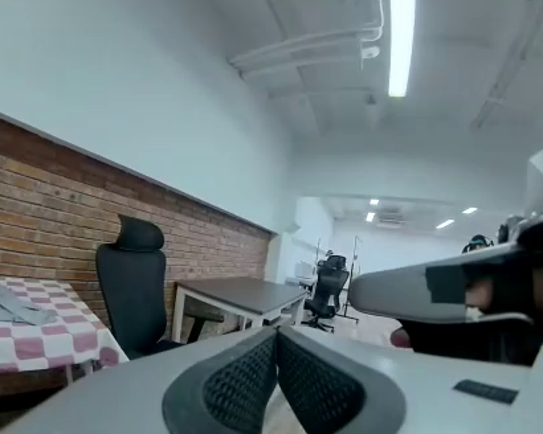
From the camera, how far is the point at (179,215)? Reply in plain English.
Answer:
The range from the camera to the point at (179,215) is 1456 millimetres.
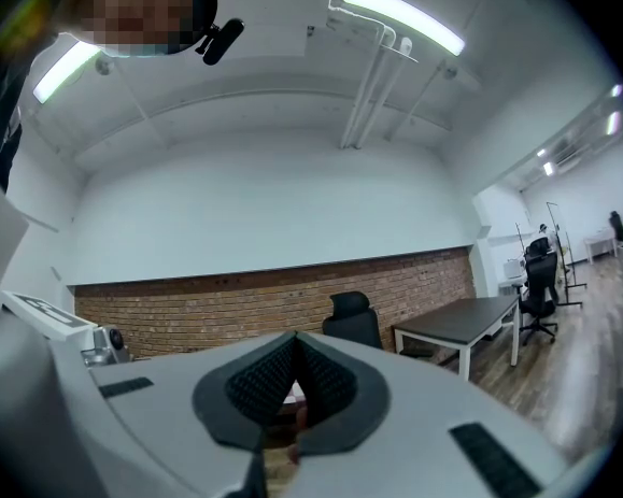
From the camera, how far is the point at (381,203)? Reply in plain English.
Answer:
The range from the camera to the point at (381,203) is 1609 millimetres.
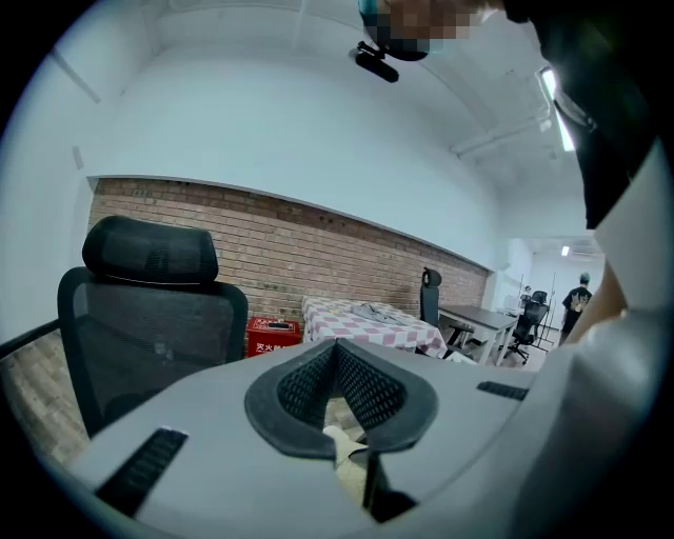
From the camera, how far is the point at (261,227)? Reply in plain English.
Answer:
The range from the camera to the point at (261,227) is 1042 millimetres.
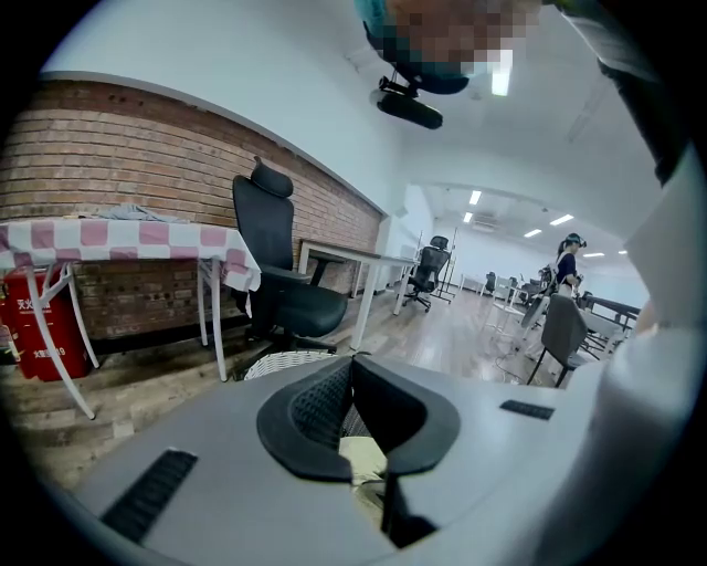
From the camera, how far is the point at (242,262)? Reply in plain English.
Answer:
The range from the camera to the point at (242,262) is 491 millimetres.
